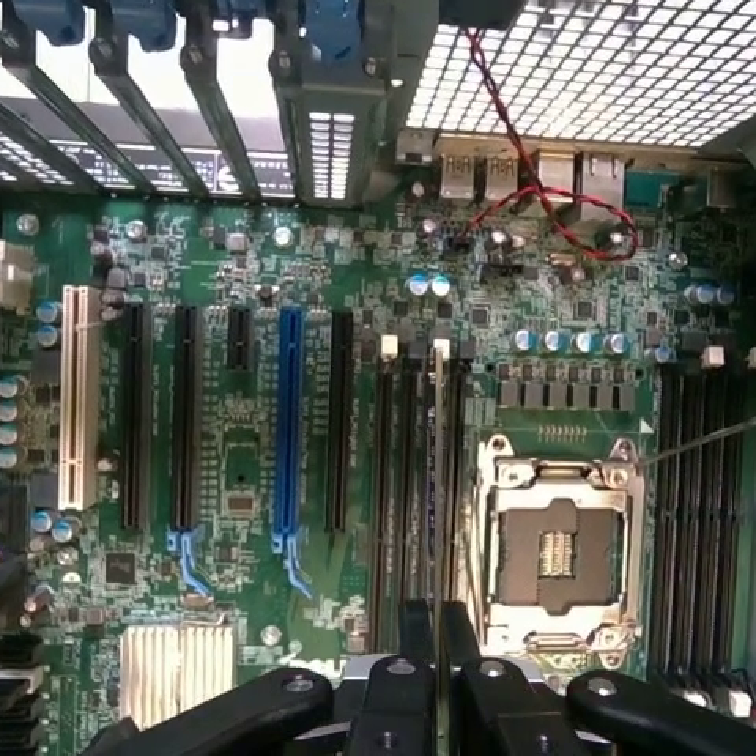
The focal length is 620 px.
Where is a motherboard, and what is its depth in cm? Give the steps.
Location: (287, 421)
Edge pixels: (1, 477), (657, 448)
Size in the image = sqrt((657 - 1)^2 + (477 - 448)^2) = 657 px
Real size ≈ 27.4 cm
Distance = focal length * real size / size in the image = 620 * 27.4 / 657 = 25.9 cm
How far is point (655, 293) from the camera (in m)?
0.268
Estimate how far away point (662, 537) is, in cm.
26.5
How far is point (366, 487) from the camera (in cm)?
25.9
